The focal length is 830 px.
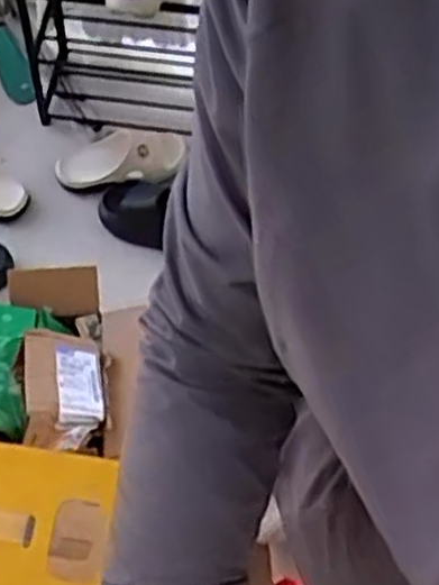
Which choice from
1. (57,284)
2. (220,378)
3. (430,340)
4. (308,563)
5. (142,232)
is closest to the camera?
(430,340)

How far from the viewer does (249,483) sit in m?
0.388

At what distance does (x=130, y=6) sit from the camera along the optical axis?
1.331 m

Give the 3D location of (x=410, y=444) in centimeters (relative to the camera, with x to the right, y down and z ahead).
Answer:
(5.7, 4.5, 26.3)

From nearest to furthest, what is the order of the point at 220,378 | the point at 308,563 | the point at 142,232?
the point at 220,378 < the point at 308,563 < the point at 142,232

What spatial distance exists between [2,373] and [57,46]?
74.1 centimetres

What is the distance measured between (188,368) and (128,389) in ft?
3.076

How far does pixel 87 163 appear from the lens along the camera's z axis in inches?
62.30

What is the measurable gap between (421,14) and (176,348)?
0.647ft

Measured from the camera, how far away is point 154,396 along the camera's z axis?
379 mm

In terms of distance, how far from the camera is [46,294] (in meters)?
1.331

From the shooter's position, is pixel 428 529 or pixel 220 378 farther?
pixel 220 378

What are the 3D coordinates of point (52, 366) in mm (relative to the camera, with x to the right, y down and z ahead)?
(-240, 106, 1197)

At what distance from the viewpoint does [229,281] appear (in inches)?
13.06

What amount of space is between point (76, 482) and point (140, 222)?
37.02 inches

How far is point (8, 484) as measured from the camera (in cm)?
56.5

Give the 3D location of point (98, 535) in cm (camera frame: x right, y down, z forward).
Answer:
(-10.3, 20.3, 72.3)

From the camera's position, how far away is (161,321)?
0.384 meters

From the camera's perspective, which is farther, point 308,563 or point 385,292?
point 308,563

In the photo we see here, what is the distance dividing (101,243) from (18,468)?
1.015 metres

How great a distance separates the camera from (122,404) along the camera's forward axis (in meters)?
1.279

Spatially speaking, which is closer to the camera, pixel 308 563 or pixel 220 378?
pixel 220 378

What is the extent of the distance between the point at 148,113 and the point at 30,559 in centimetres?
125.6
